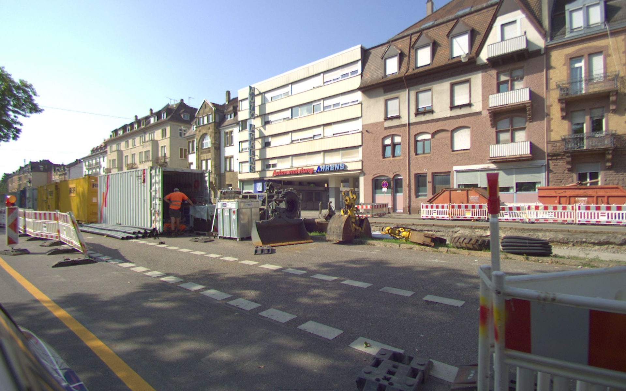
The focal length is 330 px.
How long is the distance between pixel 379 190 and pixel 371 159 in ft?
10.4

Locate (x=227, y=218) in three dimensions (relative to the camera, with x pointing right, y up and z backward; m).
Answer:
(-2.73, -0.81, -11.06)

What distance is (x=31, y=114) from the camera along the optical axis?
105ft

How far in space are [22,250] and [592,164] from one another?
29.1 meters

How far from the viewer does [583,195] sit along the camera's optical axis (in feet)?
57.6

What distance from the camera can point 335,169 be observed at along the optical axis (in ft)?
110

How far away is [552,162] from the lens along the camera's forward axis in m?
21.9

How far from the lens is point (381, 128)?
3035 centimetres

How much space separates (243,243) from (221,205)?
163cm

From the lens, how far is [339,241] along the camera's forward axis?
378 inches

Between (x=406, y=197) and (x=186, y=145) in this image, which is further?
(x=186, y=145)

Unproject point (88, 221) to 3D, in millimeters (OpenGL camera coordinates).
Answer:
(-12099, -1427, -17893)

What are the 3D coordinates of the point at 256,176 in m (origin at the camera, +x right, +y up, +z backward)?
(-6.63, 2.21, -41.91)

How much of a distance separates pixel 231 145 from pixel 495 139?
33471 millimetres

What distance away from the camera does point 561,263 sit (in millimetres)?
6144

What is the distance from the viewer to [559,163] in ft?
71.2

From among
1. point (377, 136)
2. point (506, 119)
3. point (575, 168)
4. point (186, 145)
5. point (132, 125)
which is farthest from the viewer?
point (132, 125)

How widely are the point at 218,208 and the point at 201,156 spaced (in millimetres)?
40632

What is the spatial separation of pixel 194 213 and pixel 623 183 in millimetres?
24524

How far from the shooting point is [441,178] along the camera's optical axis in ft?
88.4

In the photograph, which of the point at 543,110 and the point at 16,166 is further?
the point at 543,110

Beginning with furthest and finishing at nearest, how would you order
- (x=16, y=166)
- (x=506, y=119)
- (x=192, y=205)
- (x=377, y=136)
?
(x=377, y=136), (x=506, y=119), (x=192, y=205), (x=16, y=166)
